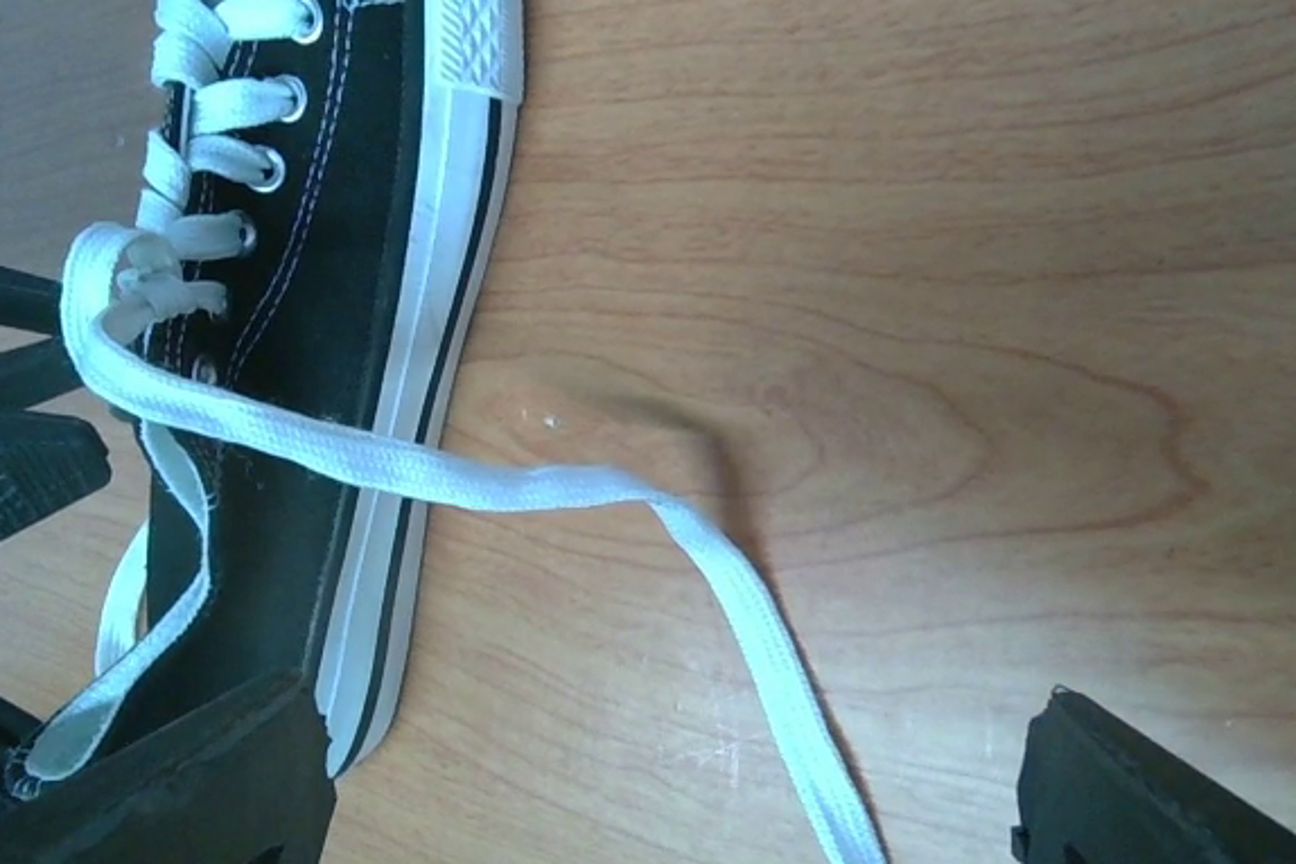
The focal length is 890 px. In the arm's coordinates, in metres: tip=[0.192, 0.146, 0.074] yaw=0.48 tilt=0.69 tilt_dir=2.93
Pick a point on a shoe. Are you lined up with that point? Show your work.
Shoe: at (276, 319)
Where the gripper would land if lowered vertically: (888, 608)
Gap right in the picture ≈ -0.126 m
Gap up in the picture ≈ 0.051 m
Picture right, in the arm's axes = (cos(yaw), sin(yaw)) = (cos(0.48), sin(0.48)) = (0.887, 0.462)
Picture up, in the arm's axes = (-sin(yaw), cos(yaw)) = (-0.462, 0.887)
Move = gap right · picture right + gap up · picture up = -0.126 · (0.887, 0.462) + 0.051 · (-0.462, 0.887) = (-0.135, -0.013) m
Goal = tip + move = (0.192, 0.146) + (-0.135, -0.013) = (0.057, 0.133) m
Length of the move = √((-0.135)² + (-0.013)²) = 0.136 m
Lined up (within 0.02 m)? 0.136 ≥ 0.02, so no
